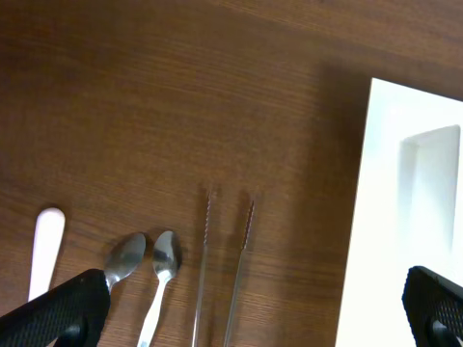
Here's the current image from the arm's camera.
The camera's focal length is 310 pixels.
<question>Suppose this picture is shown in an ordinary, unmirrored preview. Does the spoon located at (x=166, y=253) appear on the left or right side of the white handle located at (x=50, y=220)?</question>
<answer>Right</answer>
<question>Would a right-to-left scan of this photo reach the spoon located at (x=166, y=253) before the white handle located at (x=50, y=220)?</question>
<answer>Yes</answer>
